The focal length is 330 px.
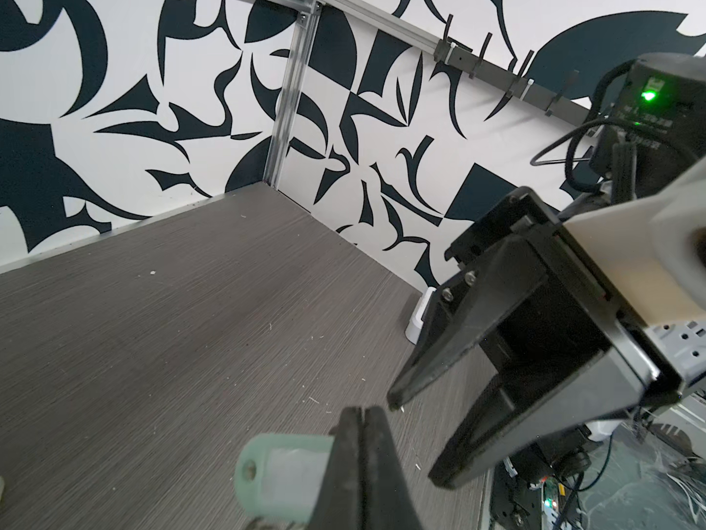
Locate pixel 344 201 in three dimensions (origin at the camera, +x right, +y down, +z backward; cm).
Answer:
(-2.1, -16.3, -87.3)

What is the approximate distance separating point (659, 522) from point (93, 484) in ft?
2.655

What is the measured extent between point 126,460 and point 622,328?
0.460 metres

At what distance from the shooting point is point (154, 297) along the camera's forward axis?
52.6cm

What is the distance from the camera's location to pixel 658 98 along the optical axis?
147mm

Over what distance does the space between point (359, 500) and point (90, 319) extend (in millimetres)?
540

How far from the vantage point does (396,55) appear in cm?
67.2

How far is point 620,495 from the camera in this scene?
0.564m

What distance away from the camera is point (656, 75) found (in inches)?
5.70

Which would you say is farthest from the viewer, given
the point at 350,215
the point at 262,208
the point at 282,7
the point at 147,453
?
the point at 350,215

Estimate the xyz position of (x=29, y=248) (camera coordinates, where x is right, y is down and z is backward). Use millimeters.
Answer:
(-496, -25, -513)

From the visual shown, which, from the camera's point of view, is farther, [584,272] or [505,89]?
[505,89]

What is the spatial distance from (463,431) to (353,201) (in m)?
0.755

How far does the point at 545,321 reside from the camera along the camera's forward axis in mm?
148

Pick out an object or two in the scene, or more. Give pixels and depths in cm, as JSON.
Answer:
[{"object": "key tag", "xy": [280, 473], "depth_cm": 11.4}, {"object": "hook rail", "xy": [487, 69], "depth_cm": 58.3}]

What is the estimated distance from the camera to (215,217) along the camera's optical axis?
0.717 meters

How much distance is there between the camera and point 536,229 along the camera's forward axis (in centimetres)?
14.5

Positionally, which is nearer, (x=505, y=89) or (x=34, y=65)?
(x=34, y=65)
